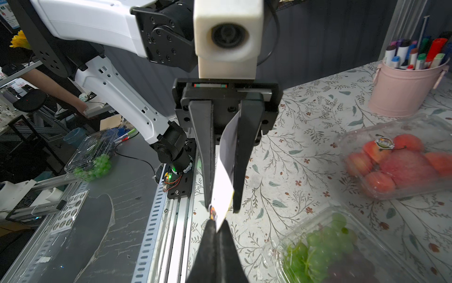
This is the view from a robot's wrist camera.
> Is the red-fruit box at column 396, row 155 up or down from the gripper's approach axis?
down
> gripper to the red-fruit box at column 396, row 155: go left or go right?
right
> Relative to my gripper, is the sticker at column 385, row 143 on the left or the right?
right
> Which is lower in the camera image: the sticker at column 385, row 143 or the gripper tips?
the gripper tips
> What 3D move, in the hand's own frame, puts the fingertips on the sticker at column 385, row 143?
29.4 cm to the right, 4.5 cm down and 18.8 cm forward
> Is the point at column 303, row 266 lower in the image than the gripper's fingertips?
yes
